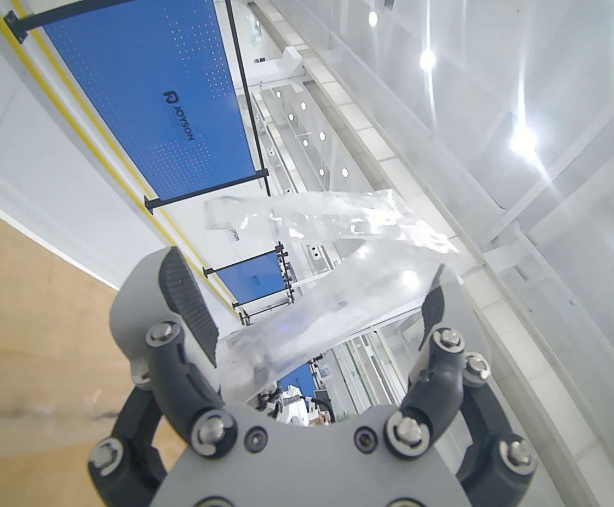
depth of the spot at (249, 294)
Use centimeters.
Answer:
467.3 centimeters
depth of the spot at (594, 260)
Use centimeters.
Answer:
415.5 centimeters
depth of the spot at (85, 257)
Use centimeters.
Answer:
139.0 centimeters
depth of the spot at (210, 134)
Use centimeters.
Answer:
212.1 centimeters
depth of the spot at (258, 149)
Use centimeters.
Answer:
239.4 centimeters
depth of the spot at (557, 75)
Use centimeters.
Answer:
371.5 centimeters
